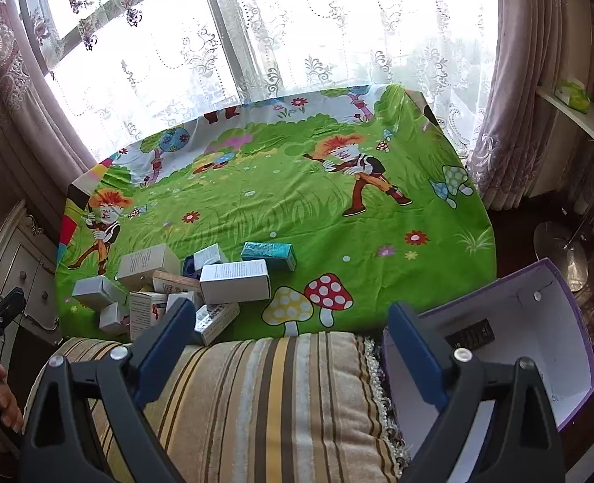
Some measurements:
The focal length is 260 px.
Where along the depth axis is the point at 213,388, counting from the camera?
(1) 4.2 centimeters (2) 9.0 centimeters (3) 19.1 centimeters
3
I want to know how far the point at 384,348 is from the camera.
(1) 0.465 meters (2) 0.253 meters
2
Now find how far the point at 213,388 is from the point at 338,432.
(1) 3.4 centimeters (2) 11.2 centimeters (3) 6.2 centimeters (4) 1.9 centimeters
2
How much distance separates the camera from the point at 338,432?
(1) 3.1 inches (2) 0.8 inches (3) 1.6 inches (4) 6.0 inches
4
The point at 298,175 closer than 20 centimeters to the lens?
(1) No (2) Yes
1
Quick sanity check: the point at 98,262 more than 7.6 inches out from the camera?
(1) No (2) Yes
2
